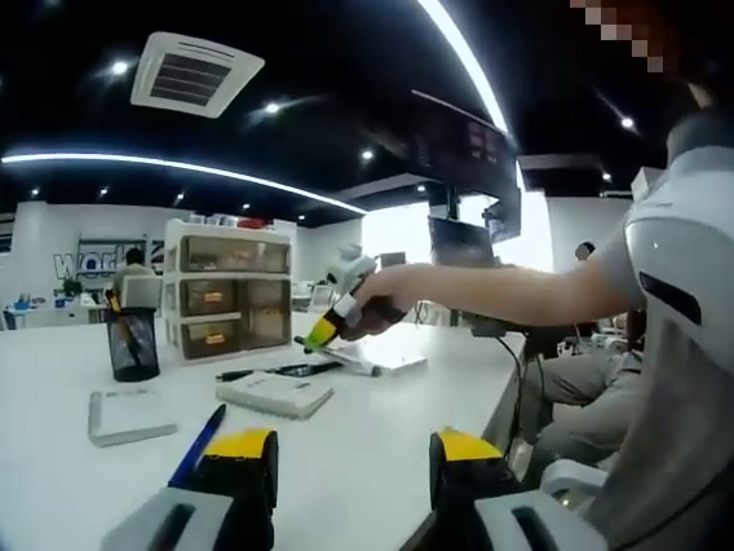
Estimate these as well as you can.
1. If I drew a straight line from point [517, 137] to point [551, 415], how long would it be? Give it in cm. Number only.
351.5
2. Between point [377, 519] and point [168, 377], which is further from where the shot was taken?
point [168, 377]
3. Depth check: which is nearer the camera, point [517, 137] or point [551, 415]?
point [551, 415]
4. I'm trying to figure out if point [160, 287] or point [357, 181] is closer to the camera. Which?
point [160, 287]
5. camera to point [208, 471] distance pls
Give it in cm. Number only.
6.0
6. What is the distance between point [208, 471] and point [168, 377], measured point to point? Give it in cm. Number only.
32.6
